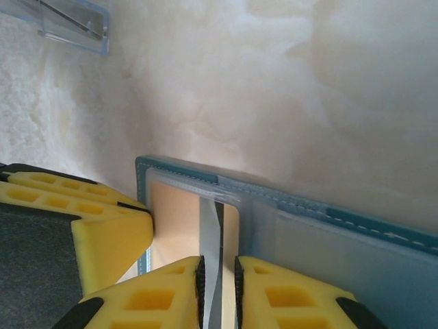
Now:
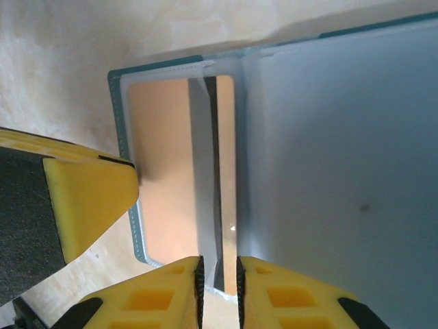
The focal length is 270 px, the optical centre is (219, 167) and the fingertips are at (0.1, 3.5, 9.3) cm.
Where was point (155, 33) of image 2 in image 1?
[177, 136]
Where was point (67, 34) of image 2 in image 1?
[99, 102]
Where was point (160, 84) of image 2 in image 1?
[176, 193]
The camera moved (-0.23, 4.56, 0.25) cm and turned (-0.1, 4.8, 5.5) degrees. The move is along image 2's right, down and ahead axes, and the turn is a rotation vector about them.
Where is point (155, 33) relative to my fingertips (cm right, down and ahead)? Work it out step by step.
In image 1: (177, 136)
Lens distortion: small
With the camera's turn undone = (177, 136) rotated by (0.1, -4.8, -5.5) degrees = (151, 140)
Parallax in y = 140 − 33 = 107 px
Pixels from centre = 140 − 167 = -27 px
Depth = (focal length × move down − pixels from centre × move ahead) / parallax = (270 × 4.56 − (-27) × 0.25) / 107 = (1231.2 − (-6.75)) / 107 = 1237.95 / 107 = 11.6 cm
Right of the camera = (x − centre x) × depth / focal length = (155 − 219) × 11.6 / 270 = -2.7 cm
Down from the camera = (y − centre y) × depth / focal length = (33 − 167) × 11.6 / 270 = -5.8 cm
From the fingertips = (right, down, depth) − fingertips = (-2.7, -5.8, 11.6) − (0.1, 3.5, 9.3) = (-2.8, -9.3, 2.3) cm
Between the fingers? no
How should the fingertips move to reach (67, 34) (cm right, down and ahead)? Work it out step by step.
In image 1: (99, 102)
Lens distortion: small
With the camera's turn undone = (99, 102) rotated by (0.1, -4.8, -5.5) degrees = (65, 112)
Parallax in y = 112 − 34 = 78 px
Pixels from centre = 112 − 167 = -55 px
Depth = (focal length × move down − pixels from centre × move ahead) / parallax = (270 × 4.56 − (-55) × 0.25) / 78 = (1231.2 − (-13.75)) / 78 = 1244.95 / 78 = 16.0 cm
Right of the camera ≈ -9.2 cm
Down from the camera ≈ -7.9 cm
From the fingertips = (right, down, depth) − fingertips = (-9.2, -7.9, 16.0) − (0.1, 3.5, 9.3) = (-9.3, -11.4, 6.7) cm
Between the fingers? no
